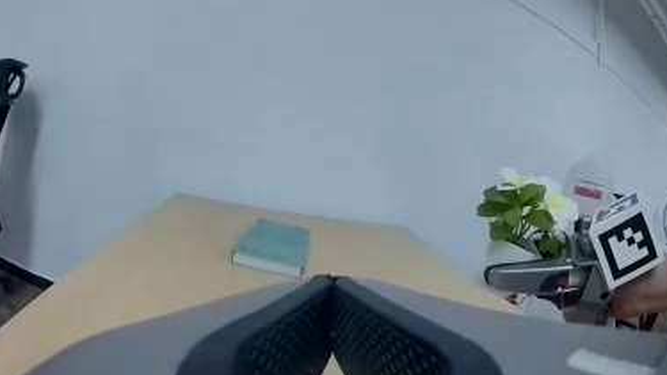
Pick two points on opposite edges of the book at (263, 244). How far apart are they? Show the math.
Actual size: about 17.2 cm
Opposite edges: (239, 239), (307, 254)
Size in pixels = sqrt((307 - 239)^2 + (254 - 239)^2) = 70 px
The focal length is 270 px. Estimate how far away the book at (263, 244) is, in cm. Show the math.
Distance = focal length * actual size / size in pixels = 270 * 17.2 / 70 = 66.3 cm
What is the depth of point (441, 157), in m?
1.234
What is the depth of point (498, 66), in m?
1.264
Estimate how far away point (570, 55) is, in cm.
138.8
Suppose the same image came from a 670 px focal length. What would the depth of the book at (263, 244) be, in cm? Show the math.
Distance = focal length * actual size / size in pixels = 670 * 17.2 / 70 = 164.6 cm
